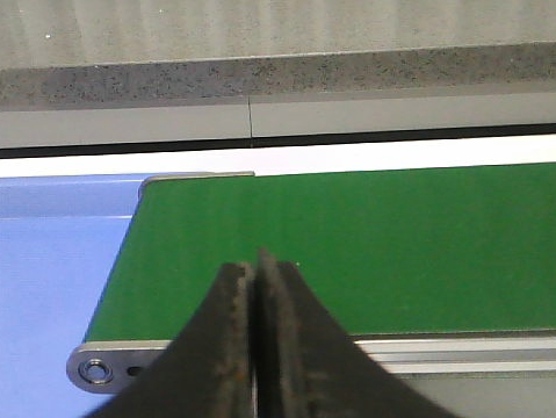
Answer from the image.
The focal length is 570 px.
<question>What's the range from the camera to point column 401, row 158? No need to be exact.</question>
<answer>54 cm</answer>
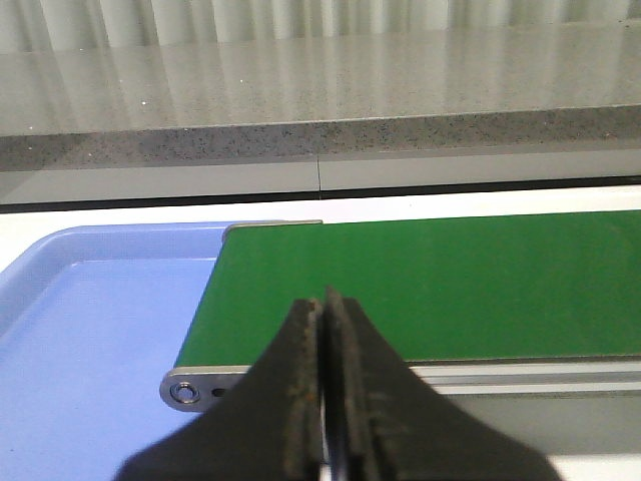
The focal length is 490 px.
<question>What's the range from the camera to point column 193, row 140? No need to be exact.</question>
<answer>55 cm</answer>
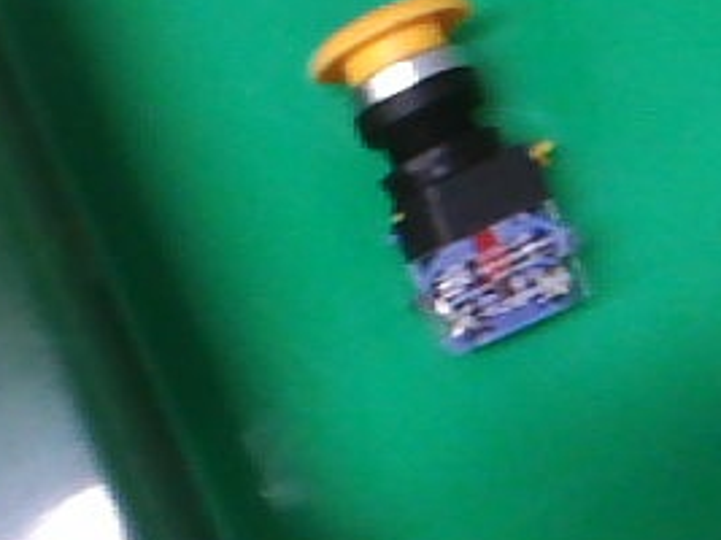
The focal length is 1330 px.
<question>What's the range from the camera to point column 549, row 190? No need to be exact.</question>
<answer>29 cm</answer>
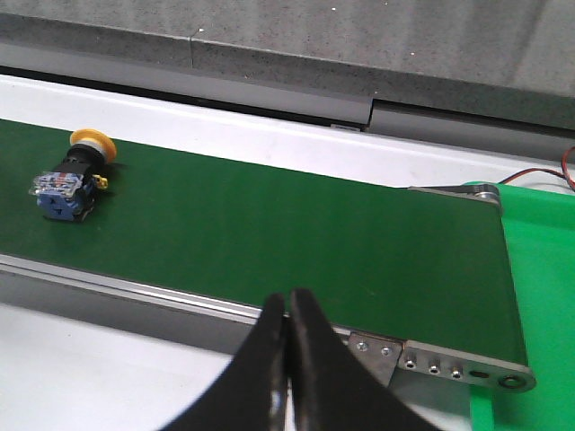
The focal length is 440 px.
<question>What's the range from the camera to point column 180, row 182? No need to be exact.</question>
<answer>38 cm</answer>
